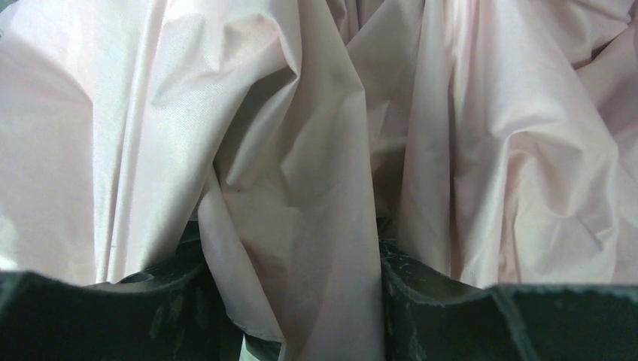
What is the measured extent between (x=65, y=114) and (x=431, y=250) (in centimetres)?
13.4

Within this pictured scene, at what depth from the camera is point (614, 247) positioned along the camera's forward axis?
3.57 inches

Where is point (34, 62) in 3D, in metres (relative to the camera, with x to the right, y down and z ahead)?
(-0.098, -0.042, 0.111)

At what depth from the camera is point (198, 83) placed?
0.258 feet

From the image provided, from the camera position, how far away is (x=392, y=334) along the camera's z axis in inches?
3.33

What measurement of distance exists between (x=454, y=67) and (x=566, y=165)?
1.64 inches

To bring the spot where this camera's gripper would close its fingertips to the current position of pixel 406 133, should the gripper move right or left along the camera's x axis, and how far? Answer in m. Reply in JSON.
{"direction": "right", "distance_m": 0.034}

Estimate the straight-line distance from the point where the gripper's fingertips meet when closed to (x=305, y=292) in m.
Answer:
0.057

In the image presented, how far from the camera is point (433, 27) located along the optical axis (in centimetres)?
9.1

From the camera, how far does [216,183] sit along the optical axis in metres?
0.088

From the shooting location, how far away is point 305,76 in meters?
0.085

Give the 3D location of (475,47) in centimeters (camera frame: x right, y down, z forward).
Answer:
(4.5, -3.9, 9.3)

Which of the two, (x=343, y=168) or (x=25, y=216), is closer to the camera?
(x=343, y=168)

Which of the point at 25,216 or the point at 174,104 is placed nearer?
the point at 174,104

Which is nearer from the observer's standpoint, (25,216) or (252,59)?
(252,59)

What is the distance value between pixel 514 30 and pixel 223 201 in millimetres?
92

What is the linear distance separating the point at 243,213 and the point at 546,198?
0.289 feet

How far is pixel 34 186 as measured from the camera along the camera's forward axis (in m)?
0.115

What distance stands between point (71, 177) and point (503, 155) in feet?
0.466

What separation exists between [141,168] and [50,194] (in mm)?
56

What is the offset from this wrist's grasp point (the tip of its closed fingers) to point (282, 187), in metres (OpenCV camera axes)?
(-0.004, -0.016, -0.055)

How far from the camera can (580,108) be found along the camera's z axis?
0.282 ft

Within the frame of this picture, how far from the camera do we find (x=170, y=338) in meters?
0.068

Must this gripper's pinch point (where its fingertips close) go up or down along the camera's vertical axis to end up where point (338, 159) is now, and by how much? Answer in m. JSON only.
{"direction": "up", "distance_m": 0.024}

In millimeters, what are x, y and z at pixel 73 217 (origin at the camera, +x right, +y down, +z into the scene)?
(-89, 13, 116)
